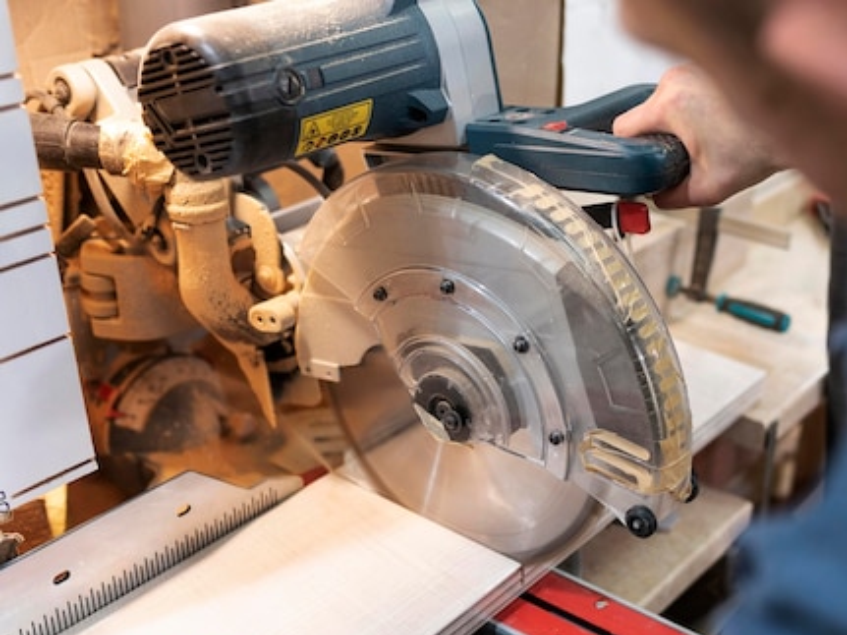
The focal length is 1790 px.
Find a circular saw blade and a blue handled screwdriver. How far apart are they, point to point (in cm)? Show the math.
Circular saw blade: pixel (490, 352), depth ≈ 143.2 cm
Blue handled screwdriver: pixel (734, 305), depth ≈ 218.5 cm
Difference across the image ≈ 25.8 cm
Depth difference = 218.5 - 143.2 = 75.3 cm
Straight-line distance = √(difference across the image² + depth difference²) = √(25.8² + 75.3²) = 79.6 cm
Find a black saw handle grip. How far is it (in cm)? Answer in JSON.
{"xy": [584, 146], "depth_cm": 139.6}
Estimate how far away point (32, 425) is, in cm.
138.6
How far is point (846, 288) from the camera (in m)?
2.092
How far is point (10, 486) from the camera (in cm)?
139.3
